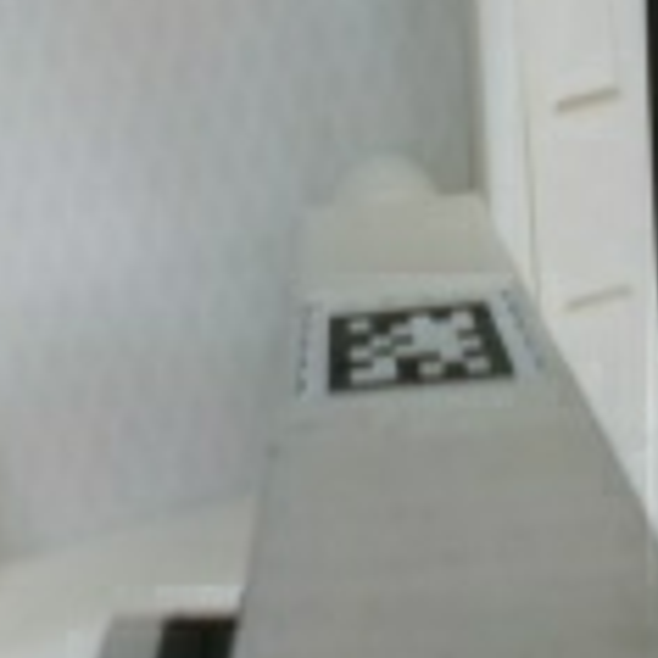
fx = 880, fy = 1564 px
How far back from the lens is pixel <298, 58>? 0.173 meters
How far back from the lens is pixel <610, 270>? 0.152 meters
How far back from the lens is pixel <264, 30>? 0.172 meters
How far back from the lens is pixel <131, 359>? 0.182 meters
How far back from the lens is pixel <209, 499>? 0.185 meters
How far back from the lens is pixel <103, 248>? 0.179 meters
